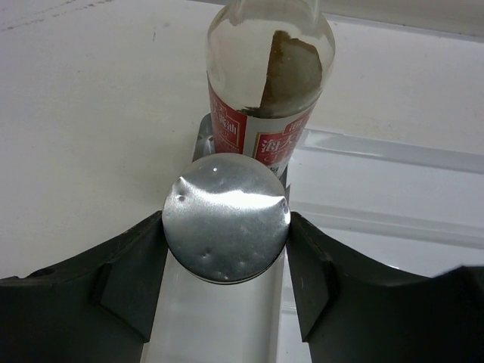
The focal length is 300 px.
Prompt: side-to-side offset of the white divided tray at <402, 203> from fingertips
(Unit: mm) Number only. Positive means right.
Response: +172

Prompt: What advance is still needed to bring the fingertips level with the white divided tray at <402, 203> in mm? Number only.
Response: 92

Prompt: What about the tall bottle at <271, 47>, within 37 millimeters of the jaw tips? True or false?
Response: False

